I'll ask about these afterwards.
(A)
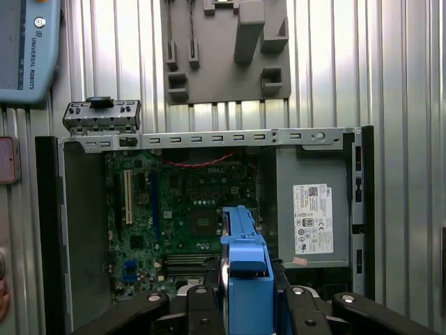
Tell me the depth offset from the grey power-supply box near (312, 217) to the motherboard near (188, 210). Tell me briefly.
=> 14.0 cm behind.
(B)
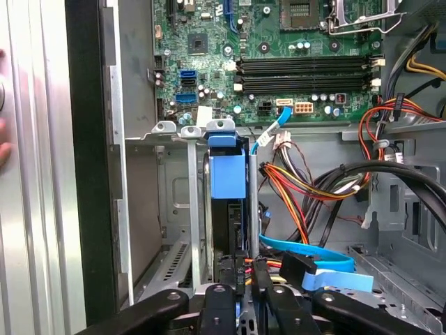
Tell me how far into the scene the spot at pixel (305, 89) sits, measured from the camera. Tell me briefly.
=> About 29.2 cm from the camera.
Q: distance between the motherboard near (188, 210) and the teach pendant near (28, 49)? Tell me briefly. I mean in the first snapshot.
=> Estimated: 35.1 cm.
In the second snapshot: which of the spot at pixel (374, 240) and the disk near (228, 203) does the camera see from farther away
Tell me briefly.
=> The spot at pixel (374, 240) is further away.
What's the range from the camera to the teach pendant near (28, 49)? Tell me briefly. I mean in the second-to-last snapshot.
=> I'd say 42.0 cm.
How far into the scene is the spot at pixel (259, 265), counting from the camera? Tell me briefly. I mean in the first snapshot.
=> Maybe 13.0 cm.
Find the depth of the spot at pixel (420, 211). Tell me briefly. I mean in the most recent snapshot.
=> Its depth is about 30.1 cm.
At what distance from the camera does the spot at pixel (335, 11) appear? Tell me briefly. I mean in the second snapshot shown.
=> Depth: 28.5 cm.
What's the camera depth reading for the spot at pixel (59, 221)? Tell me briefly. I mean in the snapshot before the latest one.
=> I'd say 29.6 cm.
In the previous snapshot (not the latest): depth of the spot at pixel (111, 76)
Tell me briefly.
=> Around 45.7 cm.
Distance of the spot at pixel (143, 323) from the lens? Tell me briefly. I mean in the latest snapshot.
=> Looks like 8.7 cm.
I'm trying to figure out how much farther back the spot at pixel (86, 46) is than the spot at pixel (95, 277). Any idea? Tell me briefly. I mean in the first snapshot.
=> 6.5 cm, approximately.
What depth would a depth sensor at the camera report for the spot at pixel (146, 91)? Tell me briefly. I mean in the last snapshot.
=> It's 27.6 cm away.
